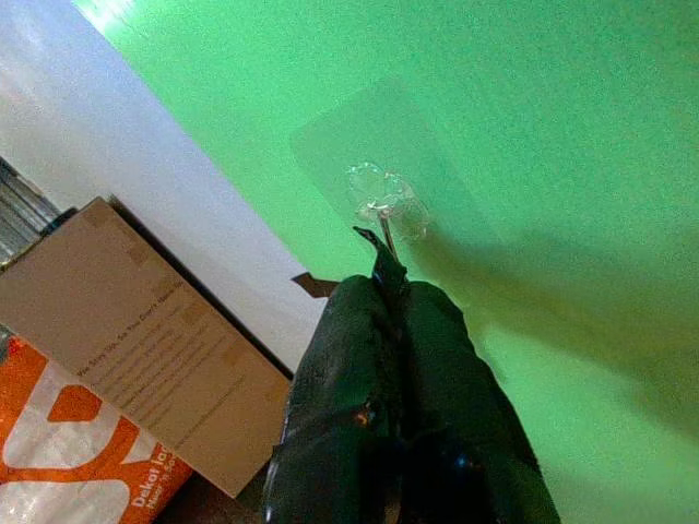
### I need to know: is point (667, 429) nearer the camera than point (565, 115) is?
Nope

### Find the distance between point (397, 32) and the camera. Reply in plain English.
The estimated depth of point (397, 32) from the camera is 2.8 inches.

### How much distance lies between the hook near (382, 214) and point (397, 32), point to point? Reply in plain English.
The segment joining the hook near (382, 214) and point (397, 32) has a length of 1.9 inches.

